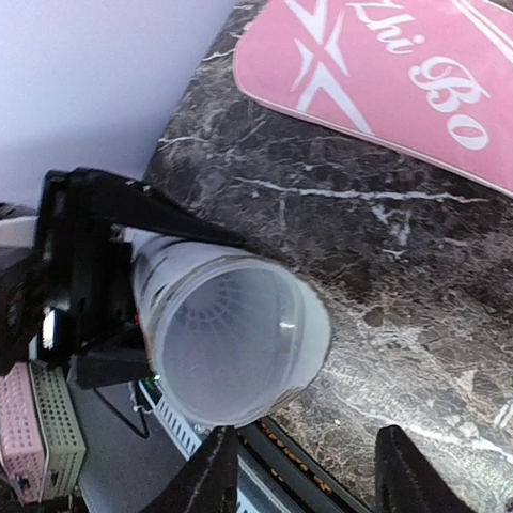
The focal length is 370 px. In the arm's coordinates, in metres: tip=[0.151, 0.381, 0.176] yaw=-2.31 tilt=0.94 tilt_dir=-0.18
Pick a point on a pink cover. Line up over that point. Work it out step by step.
Pink cover: at (459, 84)
Spot straight below the gripper: (454, 394)
Error right in the image ≈ 0.042 m
Error up in the image ≈ 0.229 m
Image right, in the arm's axes = (cos(yaw), sin(yaw)) = (cos(-2.31), sin(-2.31)) = (-0.674, -0.739)
Image up, in the arm's axes = (-sin(yaw), cos(yaw)) = (0.739, -0.674)
Move = error right × image right + error up × image up = 0.042 × (-0.674, -0.739) + 0.229 × (0.739, -0.674) = (0.141, -0.185) m
New position = tip + move = (0.151, 0.381) + (0.141, -0.185) = (0.292, 0.196) m
Distance to move = √(0.141² + (-0.185)²) = 0.233 m
Lined up already (within 0.02 m)? 0.233 ≥ 0.02, so no
